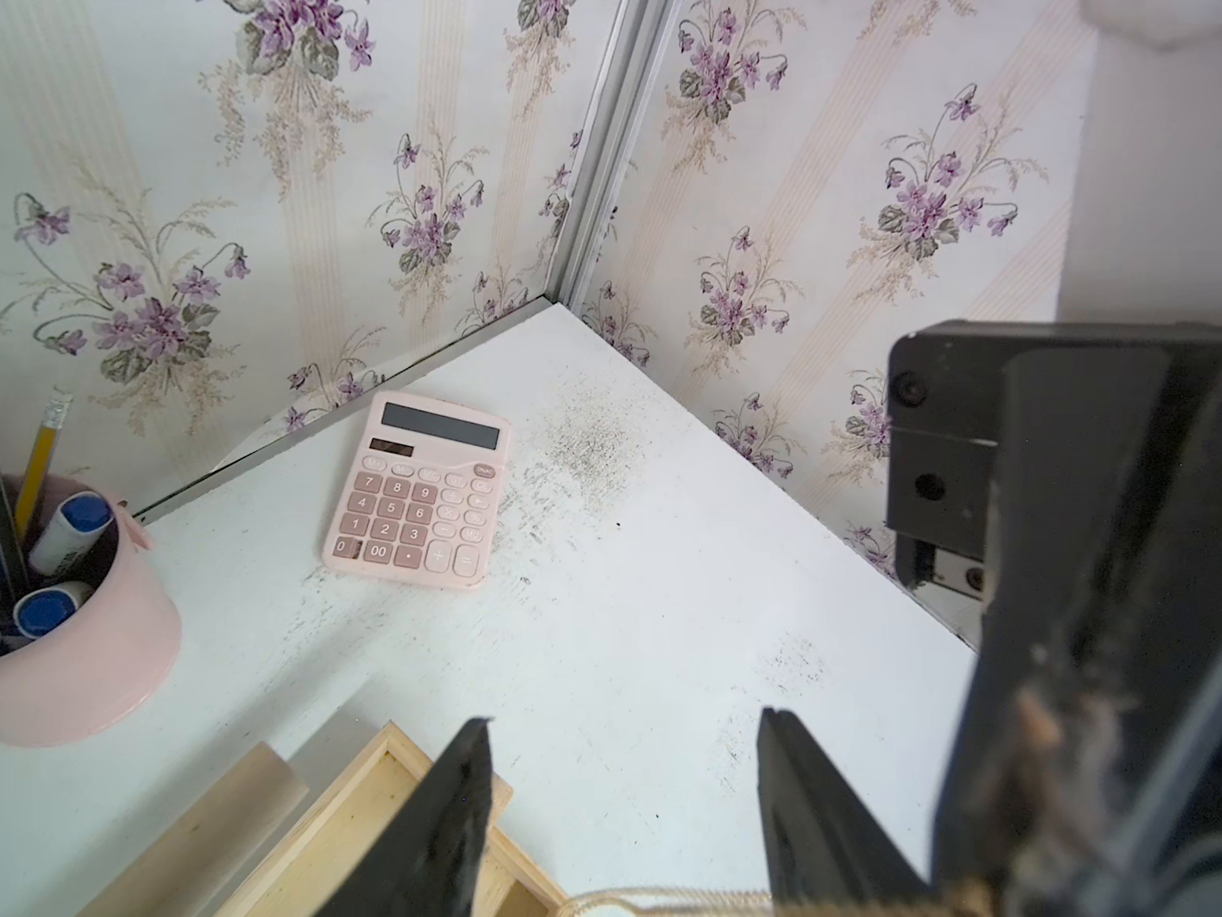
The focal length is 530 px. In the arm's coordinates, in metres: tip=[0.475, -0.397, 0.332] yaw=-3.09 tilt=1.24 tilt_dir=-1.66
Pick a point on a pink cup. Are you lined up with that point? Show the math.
Pink cup: at (85, 677)
Spot straight below the gripper: (445, 893)
Offset right in the picture ≈ -0.197 m
Offset up in the picture ≈ 0.070 m
Picture right, in the arm's axes = (cos(yaw), sin(yaw)) = (cos(-3.09), sin(-3.09)) = (-0.999, -0.052)
Picture up, in the arm's axes = (-sin(yaw), cos(yaw)) = (0.052, -0.999)
Move = offset right × picture right + offset up × picture up = -0.197 × (-0.999, -0.052) + 0.070 × (0.052, -0.999) = (0.200, -0.060) m
Target = tip + move = (0.475, -0.397) + (0.200, -0.060) = (0.675, -0.457) m
Distance to move = √(0.200² + (-0.060)²) = 0.209 m
Lined up (within 0.02 m)? 0.209 ≥ 0.02, so no
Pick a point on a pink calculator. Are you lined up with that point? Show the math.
Pink calculator: at (419, 497)
Spot straight below the gripper: (445, 893)
Offset right in the picture ≈ -0.077 m
Offset up in the picture ≈ 0.233 m
Picture right, in the arm's axes = (cos(yaw), sin(yaw)) = (cos(-3.09), sin(-3.09)) = (-0.999, -0.052)
Picture up, in the arm's axes = (-sin(yaw), cos(yaw)) = (0.052, -0.999)
Move = offset right × picture right + offset up × picture up = -0.077 × (-0.999, -0.052) + 0.233 × (0.052, -0.999) = (0.089, -0.229) m
Target = tip + move = (0.475, -0.397) + (0.089, -0.229) = (0.564, -0.626) m
Distance to move = √(0.089² + (-0.229)²) = 0.246 m
Lined up (within 0.02 m)? 0.246 ≥ 0.02, so no
